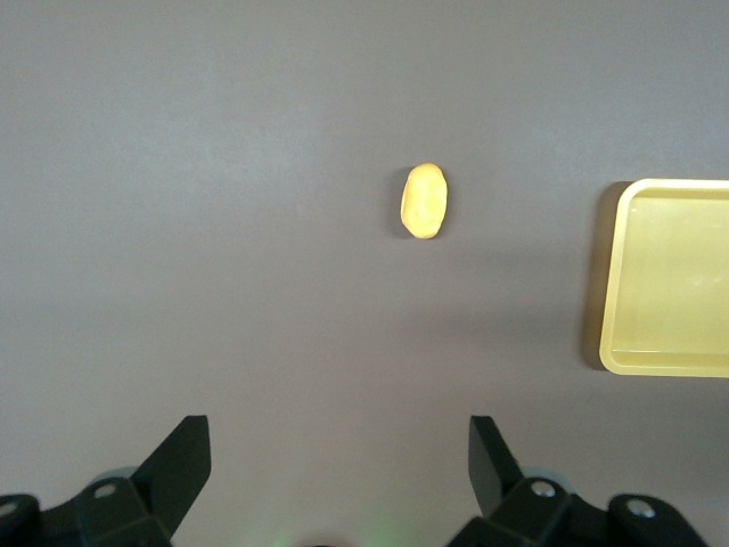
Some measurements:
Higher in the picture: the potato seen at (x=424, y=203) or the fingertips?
In the picture, the potato seen at (x=424, y=203) appears higher than the fingertips.
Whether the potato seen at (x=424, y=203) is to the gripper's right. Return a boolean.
true
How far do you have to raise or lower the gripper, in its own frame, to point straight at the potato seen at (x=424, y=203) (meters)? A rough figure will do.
You'd move 0.12 meters up.
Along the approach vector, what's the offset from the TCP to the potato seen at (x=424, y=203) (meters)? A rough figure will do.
Around 0.39 meters to go.
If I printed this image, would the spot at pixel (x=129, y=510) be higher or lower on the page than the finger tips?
In the image, the spot at pixel (x=129, y=510) appears lower than the finger tips.
